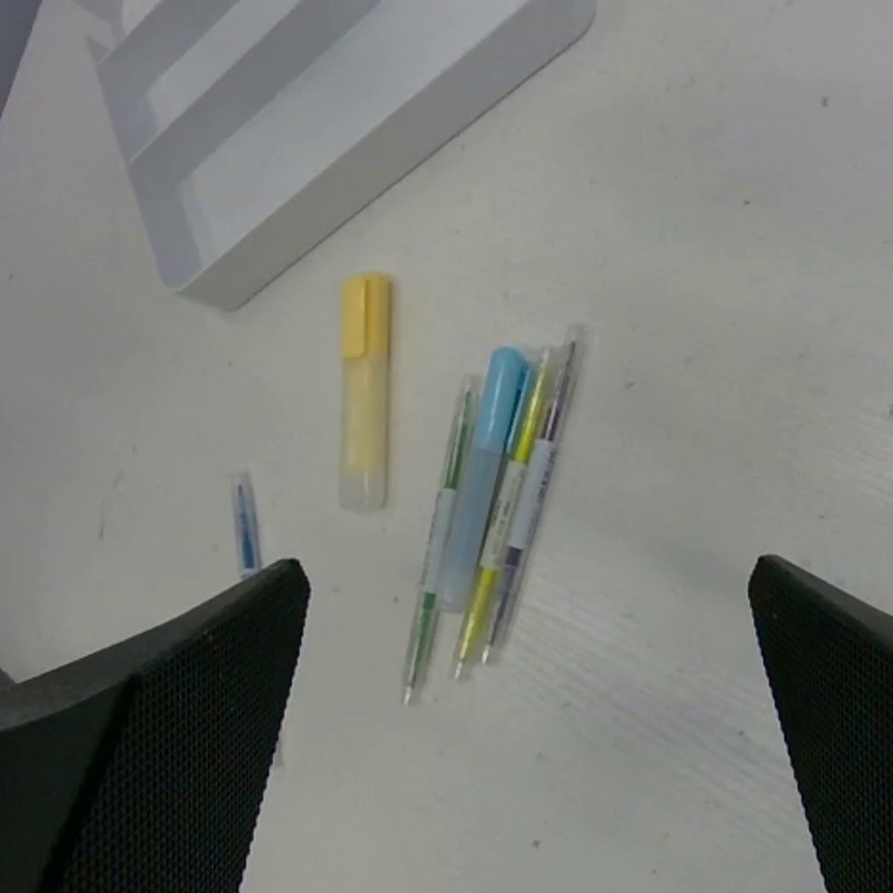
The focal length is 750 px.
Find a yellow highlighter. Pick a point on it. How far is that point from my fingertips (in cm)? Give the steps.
Where the fingertips would meet: at (529, 560), depth ~ 14.9 cm
Yellow highlighter: at (361, 392), depth ~ 36.5 cm
Ahead = object depth - fingertip depth = 36.5 - 14.9 = 21.6 cm
Right of the fingertips ~ -8.3 cm
Down from the fingertips ~ -5.6 cm
Total distance = sqrt(ahead**2 + right**2 + down**2) = sqrt(21.6**2 + (-8.3)**2 + (-5.6)**2) = 23.8 cm
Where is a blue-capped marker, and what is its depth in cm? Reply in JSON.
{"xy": [483, 477], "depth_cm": 33.0}
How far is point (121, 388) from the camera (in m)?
0.458
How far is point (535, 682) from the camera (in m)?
0.322
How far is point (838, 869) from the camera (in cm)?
11.0
